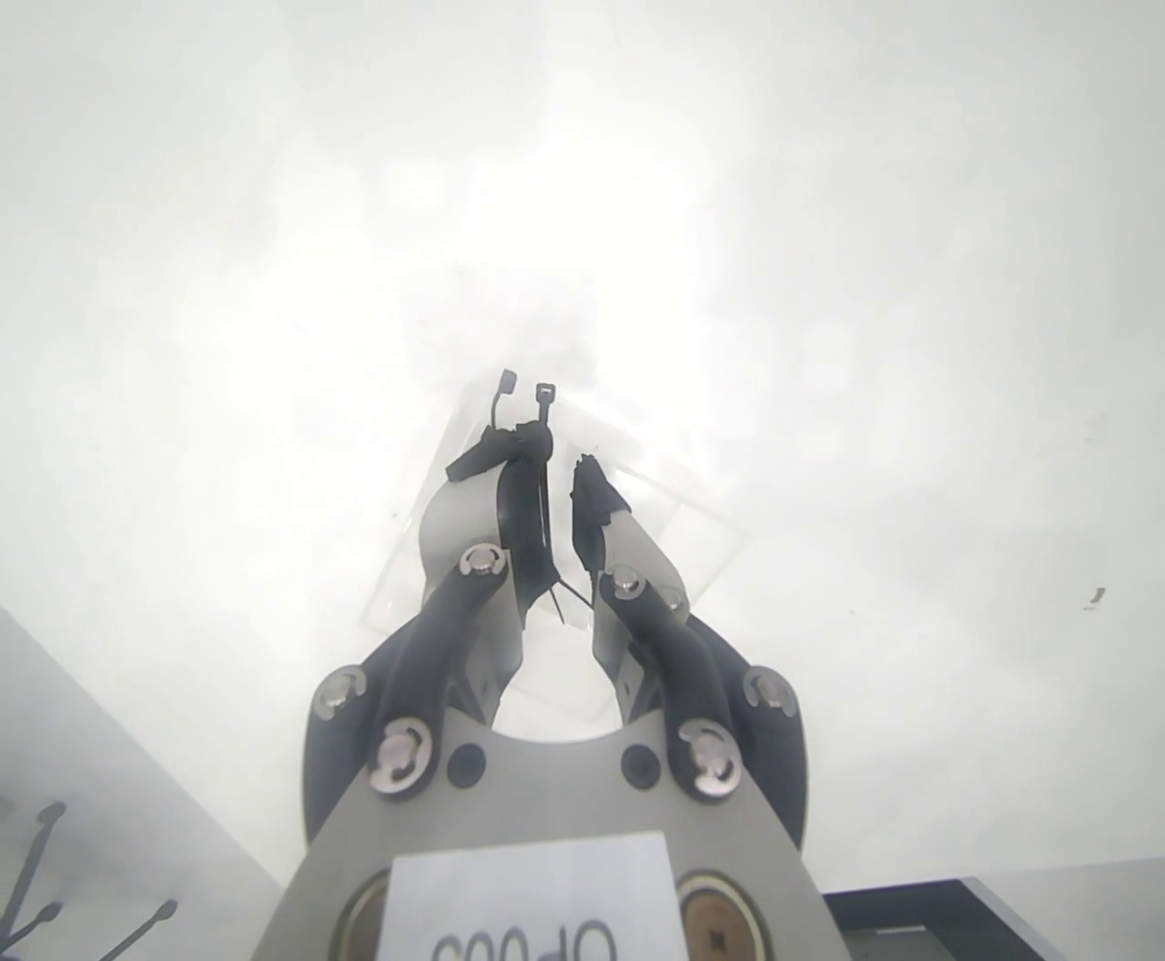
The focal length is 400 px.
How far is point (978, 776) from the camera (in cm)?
21.6
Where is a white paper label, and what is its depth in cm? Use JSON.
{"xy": [596, 899], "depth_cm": 4.9}
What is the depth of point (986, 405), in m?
0.148
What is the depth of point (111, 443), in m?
0.166
